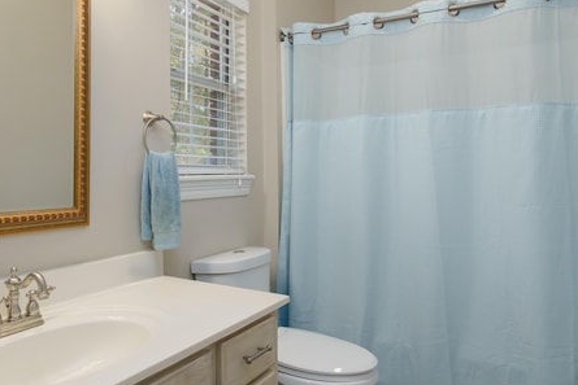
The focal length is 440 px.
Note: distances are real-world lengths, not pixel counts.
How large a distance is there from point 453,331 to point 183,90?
156 cm

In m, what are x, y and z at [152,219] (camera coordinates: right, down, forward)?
(-0.47, 0.09, 1.45)

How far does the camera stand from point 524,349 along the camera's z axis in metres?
1.89

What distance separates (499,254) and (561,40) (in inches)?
34.7

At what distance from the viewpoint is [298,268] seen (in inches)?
88.4

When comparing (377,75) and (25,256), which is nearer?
(25,256)

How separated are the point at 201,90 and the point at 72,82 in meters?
0.72

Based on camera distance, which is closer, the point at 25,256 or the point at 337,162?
the point at 25,256

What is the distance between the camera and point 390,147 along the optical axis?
208 cm

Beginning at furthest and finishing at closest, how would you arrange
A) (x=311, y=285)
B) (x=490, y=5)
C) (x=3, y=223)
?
(x=311, y=285) > (x=490, y=5) > (x=3, y=223)

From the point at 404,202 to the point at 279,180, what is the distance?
621mm

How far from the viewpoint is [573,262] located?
1827 mm

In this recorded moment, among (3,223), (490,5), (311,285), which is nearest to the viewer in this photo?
(3,223)

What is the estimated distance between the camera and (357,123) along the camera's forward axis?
212 centimetres

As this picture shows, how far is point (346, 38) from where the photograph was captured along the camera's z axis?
215 cm

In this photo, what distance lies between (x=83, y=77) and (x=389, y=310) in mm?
1636

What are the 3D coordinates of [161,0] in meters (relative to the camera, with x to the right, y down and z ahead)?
(-0.47, -0.71, 1.53)

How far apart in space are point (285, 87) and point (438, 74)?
0.72m

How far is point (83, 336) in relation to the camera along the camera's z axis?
1.06 meters

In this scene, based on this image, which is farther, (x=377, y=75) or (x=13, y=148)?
(x=377, y=75)

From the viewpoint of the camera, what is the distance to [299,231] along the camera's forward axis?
2241mm

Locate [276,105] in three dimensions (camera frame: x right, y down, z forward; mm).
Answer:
(-72, -449, 2228)

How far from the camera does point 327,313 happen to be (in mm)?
2210
